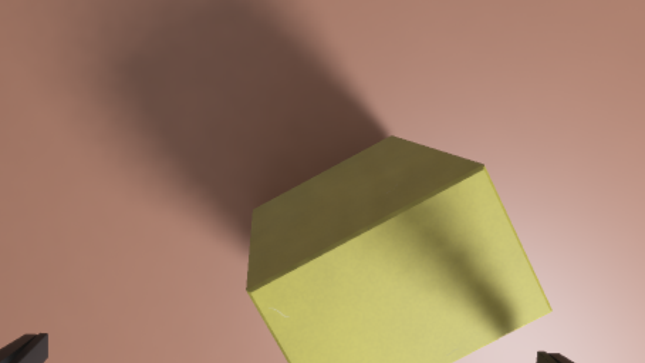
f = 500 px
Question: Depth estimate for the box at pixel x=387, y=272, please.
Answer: 0.115 meters

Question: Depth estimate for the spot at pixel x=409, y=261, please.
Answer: 0.115 meters

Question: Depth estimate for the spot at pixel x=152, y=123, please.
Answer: 0.183 meters

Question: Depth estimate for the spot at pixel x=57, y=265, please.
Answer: 0.187 meters

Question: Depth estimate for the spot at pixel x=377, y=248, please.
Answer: 0.114 meters

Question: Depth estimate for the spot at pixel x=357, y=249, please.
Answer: 0.113 meters

